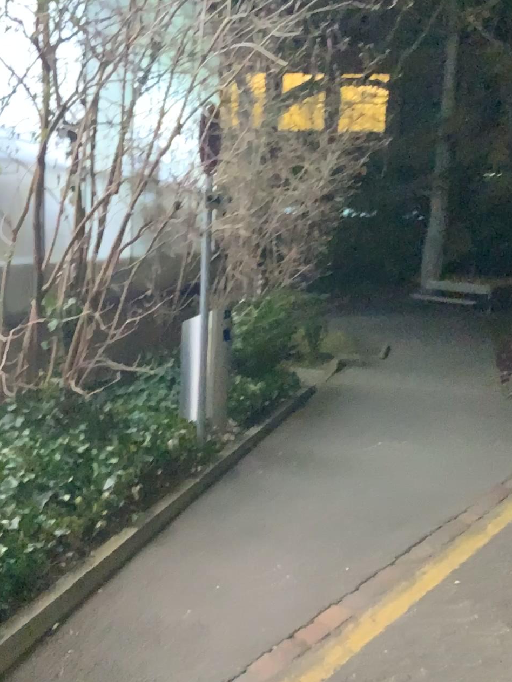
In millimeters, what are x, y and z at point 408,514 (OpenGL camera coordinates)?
(878, -1010, -4952)

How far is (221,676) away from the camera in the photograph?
10.1ft

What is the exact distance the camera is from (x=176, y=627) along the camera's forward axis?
11.3ft

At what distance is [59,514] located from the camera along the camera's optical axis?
3937 mm

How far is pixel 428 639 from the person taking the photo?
3465mm

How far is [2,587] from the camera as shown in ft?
10.8

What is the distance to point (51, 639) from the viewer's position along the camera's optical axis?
3.25 metres

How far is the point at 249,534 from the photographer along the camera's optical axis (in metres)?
4.55

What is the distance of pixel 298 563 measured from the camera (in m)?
4.21

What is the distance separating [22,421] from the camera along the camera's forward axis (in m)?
4.60
